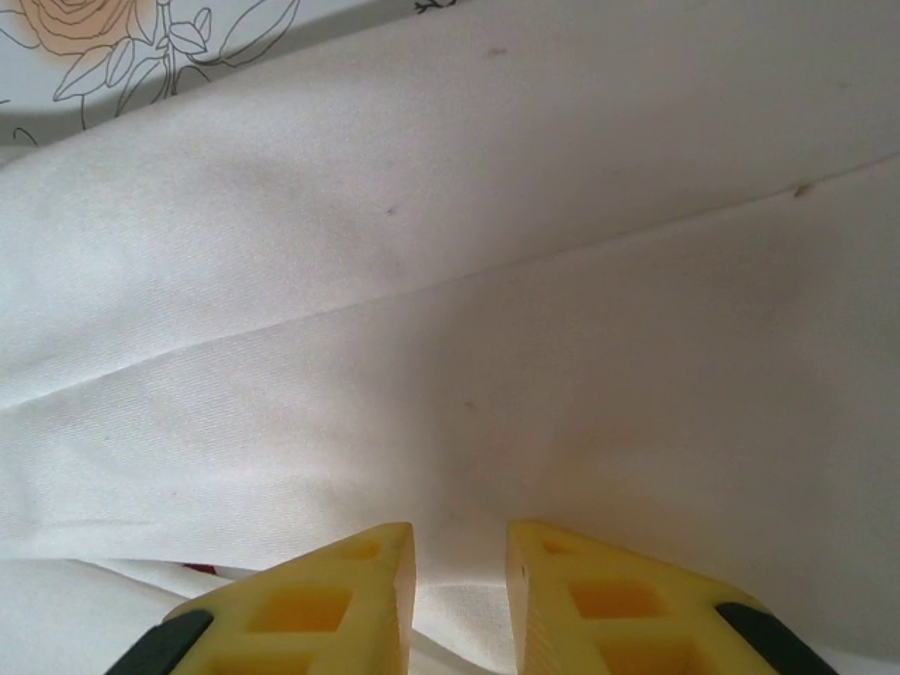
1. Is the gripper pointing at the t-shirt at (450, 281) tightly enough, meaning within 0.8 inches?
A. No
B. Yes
A.
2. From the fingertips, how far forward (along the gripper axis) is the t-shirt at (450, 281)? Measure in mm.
14 millimeters
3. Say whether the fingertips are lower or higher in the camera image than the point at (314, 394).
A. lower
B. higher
A.
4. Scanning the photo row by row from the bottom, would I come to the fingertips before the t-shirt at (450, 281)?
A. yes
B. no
A.
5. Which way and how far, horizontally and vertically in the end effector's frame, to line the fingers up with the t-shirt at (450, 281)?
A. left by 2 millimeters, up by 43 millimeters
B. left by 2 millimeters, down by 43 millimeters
A.
